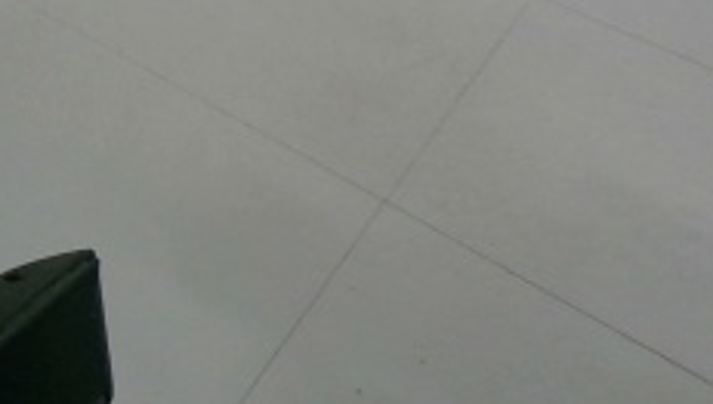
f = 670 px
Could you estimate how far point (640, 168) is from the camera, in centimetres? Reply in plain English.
The depth of point (640, 168) is 20.1cm.

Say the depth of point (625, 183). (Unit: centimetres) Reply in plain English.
The camera is separated from point (625, 183) by 19.9cm.

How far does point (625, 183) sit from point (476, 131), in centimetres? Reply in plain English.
The actual distance between point (476, 131) and point (625, 183) is close to 4.7cm.

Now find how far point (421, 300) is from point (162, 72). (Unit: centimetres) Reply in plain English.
In the real scene, point (162, 72) and point (421, 300) are separated by 12.1cm, point to point.

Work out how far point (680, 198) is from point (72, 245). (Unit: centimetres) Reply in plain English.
The distance separating point (680, 198) and point (72, 245) is roughly 18.4cm.

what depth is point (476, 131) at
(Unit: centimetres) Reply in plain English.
Point (476, 131) has a depth from the camera of 21.2cm.

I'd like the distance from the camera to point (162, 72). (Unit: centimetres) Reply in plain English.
From the lens, point (162, 72) is about 23.5cm away.

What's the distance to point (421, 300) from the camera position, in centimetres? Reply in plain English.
In camera coordinates, point (421, 300) has a depth of 19.0cm.

